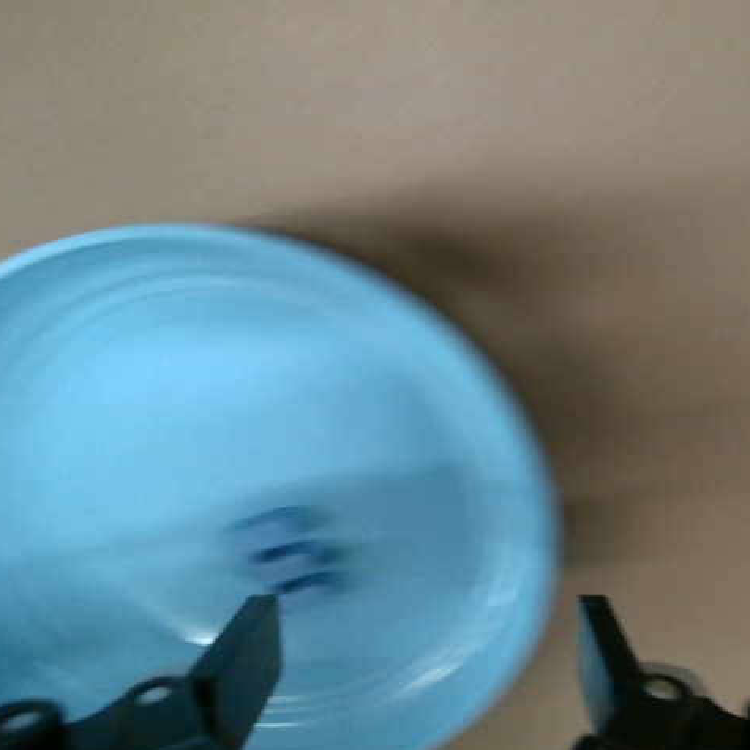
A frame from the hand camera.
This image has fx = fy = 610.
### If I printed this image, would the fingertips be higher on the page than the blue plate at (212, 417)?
no

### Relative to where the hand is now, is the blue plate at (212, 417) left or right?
left

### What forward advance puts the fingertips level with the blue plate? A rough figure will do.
approximately 28 millimeters

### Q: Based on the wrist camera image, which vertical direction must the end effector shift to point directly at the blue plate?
up

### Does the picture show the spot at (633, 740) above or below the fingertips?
below

